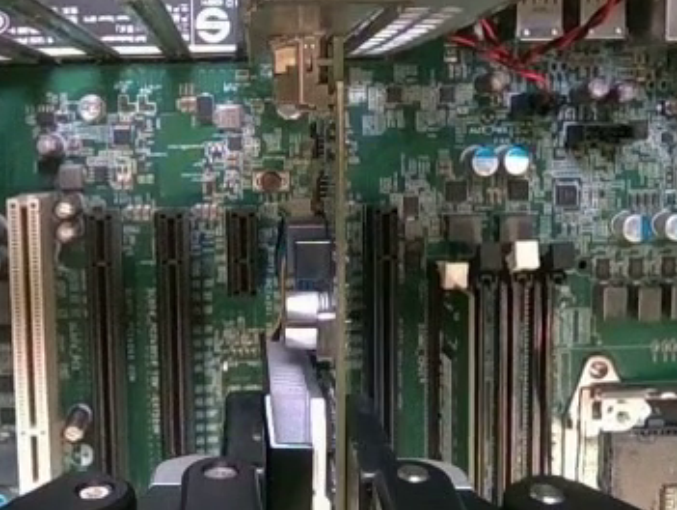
How far off is the green motherboard seen at 205,155 from whoever took this picture? Report lengths in millimeters. Answer: 220
depth from camera for the spot at 537,53
Report lengths in millimeters. Answer: 220
Camera distance of the CPU socket seen at 676,453? Report lengths in millimeters. Answer: 252
Of the spot at 126,12 and the spot at 222,501, which lies nearer to the camera? Answer: spot at 222,501
Give me the range from the camera to the spot at 631,55. Report lengths in millimeters. Answer: 231
Tell me the distance from the viewpoint to the spot at 62,170. Report lengths in millimeters. Answer: 214
How far into the scene is the spot at 218,180, counting from the camera? Report lengths in millimeters. Answer: 222
For this image, is the spot at 215,340 less than 500 millimetres away from the camera? Yes or no? Answer: Yes.
